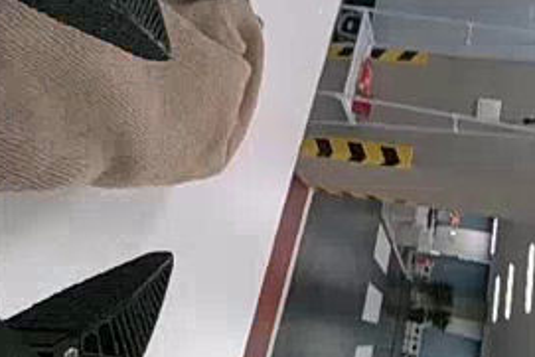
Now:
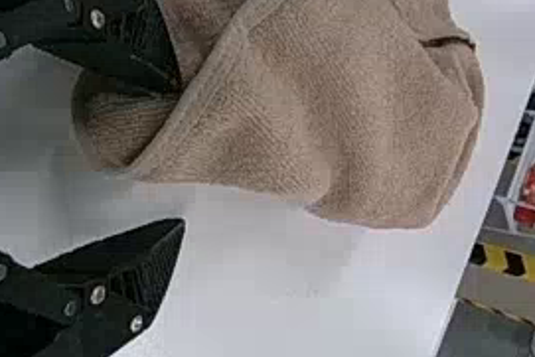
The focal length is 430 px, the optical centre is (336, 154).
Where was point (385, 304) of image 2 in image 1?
[212, 232]
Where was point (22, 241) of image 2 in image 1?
out of view
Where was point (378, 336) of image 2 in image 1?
[209, 260]
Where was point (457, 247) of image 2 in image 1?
[280, 163]
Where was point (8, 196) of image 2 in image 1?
out of view
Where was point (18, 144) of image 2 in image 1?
out of view
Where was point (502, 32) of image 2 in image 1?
out of view
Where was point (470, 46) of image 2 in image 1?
out of view
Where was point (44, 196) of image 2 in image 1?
out of view
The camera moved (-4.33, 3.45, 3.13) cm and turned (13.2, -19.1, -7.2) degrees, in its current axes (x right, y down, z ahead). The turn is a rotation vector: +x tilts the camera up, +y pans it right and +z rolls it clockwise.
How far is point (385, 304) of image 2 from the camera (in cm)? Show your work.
Same point in image 1: (212, 232)
Lens distortion: small
With the camera's turn undone = (212, 232) rotated by (-13.2, 19.1, 7.2) degrees = (340, 327)
Shift in x = 340 − 385 = -45 px
Pixels from centre = 340 − 336 = 4 px
Depth = (focal length × move right − pixels from centre × move ahead) ÷ shift = (430 × (-4.33) − 4 × 3.13) ÷ (-45) = (-1861.9 − 12.52) ÷ (-45) = -1874.42 ÷ (-45) = 41.7 cm
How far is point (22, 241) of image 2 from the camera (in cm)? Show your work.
Same point in image 1: out of view, so can't triangulate
Depth by eye ≈ 16.5 cm
